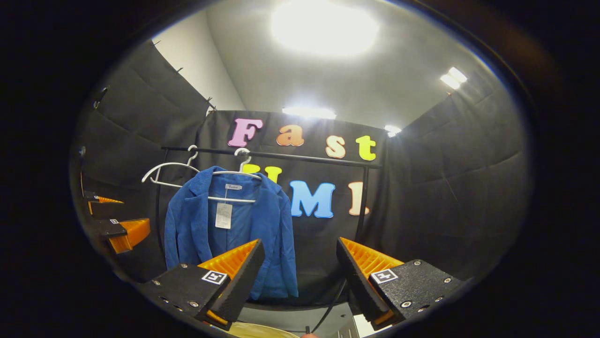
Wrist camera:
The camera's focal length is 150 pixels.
The distance from the camera to the point at (322, 187) is 111.1 centimetres.
Between the point at (325, 233) and the point at (268, 231), the lens is nearest to the point at (268, 231).
Straight-line distance, the point at (268, 231) to the point at (245, 91): 294.0 centimetres.
Behind the point at (375, 216), at a greater camera distance, sits the point at (391, 131), by 22.8 centimetres.
The Euclidean distance from the point at (391, 131) to the point at (338, 275) measures 151.3 centimetres.
The point at (322, 187) lies at a distance from the point at (325, 233) of about 38.7 centimetres.
From where the picture was taken, the point at (245, 91) is about 237.9 centimetres away.
